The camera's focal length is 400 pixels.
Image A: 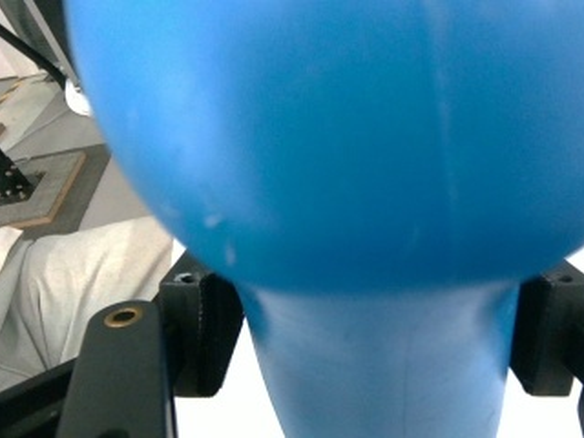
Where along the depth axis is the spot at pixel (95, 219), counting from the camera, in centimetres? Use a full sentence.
The z-distance from the camera to the spot at pixel (95, 219) is 134 centimeters.
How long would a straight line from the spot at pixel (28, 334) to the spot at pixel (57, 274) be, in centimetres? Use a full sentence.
The spot at pixel (57, 274) lies at a distance from the spot at pixel (28, 334) of about 6 centimeters.
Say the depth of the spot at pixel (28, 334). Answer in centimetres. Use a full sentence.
The spot at pixel (28, 334) lies at roughly 39 centimeters from the camera.
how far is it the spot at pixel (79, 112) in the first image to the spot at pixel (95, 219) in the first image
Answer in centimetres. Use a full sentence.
Going straight from the spot at pixel (79, 112) in the first image to the spot at pixel (95, 219) in the first image covers 84 centimeters.
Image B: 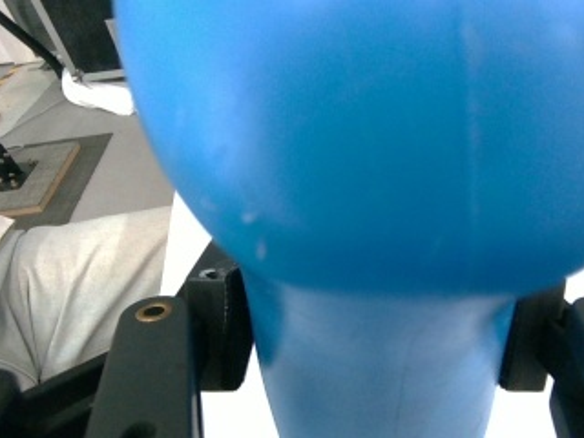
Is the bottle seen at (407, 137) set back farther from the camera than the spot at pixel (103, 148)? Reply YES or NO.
NO
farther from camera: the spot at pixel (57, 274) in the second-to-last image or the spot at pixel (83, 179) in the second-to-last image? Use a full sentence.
As for the spot at pixel (57, 274) in the second-to-last image and the spot at pixel (83, 179) in the second-to-last image, the farther away is the spot at pixel (83, 179) in the second-to-last image.
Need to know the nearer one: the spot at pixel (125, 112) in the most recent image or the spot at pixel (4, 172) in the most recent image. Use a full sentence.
The nearer to the camera, of the spot at pixel (125, 112) in the most recent image and the spot at pixel (4, 172) in the most recent image, is the spot at pixel (4, 172) in the most recent image.
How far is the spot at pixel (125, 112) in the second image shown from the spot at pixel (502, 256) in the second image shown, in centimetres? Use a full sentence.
As the crow flies, the spot at pixel (125, 112) in the second image shown to the spot at pixel (502, 256) in the second image shown is 200 centimeters.
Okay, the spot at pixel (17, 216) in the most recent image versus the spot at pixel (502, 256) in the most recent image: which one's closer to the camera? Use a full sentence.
Checking the spot at pixel (17, 216) in the most recent image against the spot at pixel (502, 256) in the most recent image, the one with less depth is the spot at pixel (502, 256) in the most recent image.
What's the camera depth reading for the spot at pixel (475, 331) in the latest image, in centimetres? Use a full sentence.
Looking through the camera, the spot at pixel (475, 331) in the latest image is about 6 centimeters away.
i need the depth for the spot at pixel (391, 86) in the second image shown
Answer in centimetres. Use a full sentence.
The photo places the spot at pixel (391, 86) in the second image shown at a depth of 4 centimeters.
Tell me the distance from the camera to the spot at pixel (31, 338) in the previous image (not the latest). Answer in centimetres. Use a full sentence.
The photo places the spot at pixel (31, 338) in the previous image (not the latest) at a depth of 39 centimeters.
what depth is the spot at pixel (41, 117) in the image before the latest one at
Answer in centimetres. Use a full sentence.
The photo places the spot at pixel (41, 117) in the image before the latest one at a depth of 200 centimeters.
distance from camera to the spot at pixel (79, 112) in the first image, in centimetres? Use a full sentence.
Seen from the camera, the spot at pixel (79, 112) in the first image lies at a depth of 192 centimeters.
